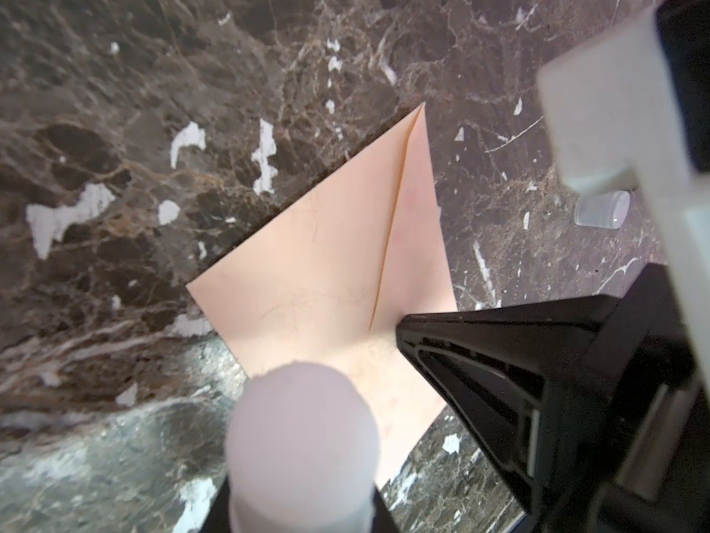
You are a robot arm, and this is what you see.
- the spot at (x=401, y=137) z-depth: 15 cm
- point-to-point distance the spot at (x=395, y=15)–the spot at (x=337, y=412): 13 cm
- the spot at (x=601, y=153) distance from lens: 8 cm
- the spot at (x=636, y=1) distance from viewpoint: 28 cm
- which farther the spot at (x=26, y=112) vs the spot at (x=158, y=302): The spot at (x=158, y=302)
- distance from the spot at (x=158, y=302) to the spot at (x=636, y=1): 35 cm
